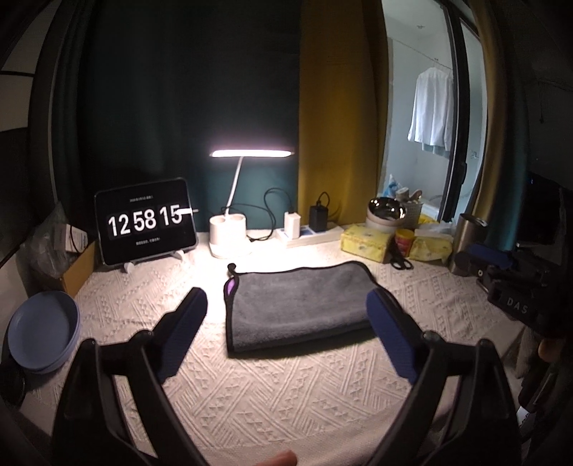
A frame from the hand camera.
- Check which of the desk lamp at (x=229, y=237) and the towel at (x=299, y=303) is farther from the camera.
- The desk lamp.
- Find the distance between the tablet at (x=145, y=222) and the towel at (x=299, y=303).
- ~388 millimetres.
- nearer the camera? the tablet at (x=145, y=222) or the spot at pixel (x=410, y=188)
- The tablet at (x=145, y=222).
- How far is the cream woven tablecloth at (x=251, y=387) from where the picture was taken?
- ~221 millimetres.
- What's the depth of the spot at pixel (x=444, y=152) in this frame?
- ~1465 millimetres.
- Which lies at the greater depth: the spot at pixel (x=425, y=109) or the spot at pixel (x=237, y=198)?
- The spot at pixel (x=425, y=109).
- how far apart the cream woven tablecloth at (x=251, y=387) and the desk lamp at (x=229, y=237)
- ~369 millimetres.
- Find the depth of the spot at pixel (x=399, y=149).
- ~2149 millimetres.
